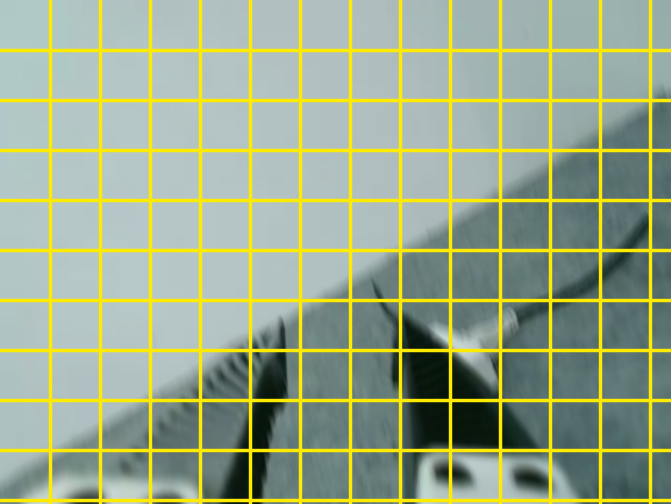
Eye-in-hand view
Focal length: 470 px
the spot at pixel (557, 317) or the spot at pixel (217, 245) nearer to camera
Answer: spot at pixel (557, 317)
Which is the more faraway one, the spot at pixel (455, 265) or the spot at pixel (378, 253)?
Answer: spot at pixel (378, 253)
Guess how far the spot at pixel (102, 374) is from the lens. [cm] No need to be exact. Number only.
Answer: 47
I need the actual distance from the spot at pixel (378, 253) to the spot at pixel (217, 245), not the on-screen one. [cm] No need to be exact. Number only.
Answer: 16
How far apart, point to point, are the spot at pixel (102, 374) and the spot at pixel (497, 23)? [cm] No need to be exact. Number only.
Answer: 50
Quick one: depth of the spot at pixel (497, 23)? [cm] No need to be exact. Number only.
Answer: 43
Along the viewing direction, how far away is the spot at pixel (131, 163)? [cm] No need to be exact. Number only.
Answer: 42
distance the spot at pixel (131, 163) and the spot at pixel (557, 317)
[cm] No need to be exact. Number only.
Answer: 36
